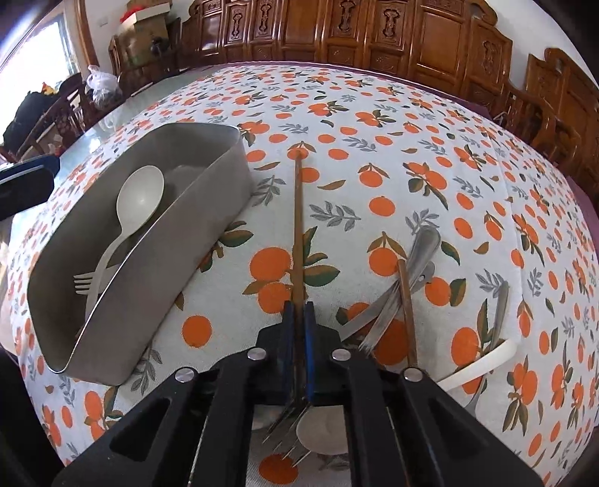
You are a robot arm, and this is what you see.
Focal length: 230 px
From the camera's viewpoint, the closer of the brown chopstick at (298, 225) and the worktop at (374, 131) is the brown chopstick.
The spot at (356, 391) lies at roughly 0.060 meters from the camera.
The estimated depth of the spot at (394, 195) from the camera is 0.179 meters.
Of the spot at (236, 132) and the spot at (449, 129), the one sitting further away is the spot at (449, 129).
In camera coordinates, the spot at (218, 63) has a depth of 1.099 meters.
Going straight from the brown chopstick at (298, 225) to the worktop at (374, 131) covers 0.171 meters.
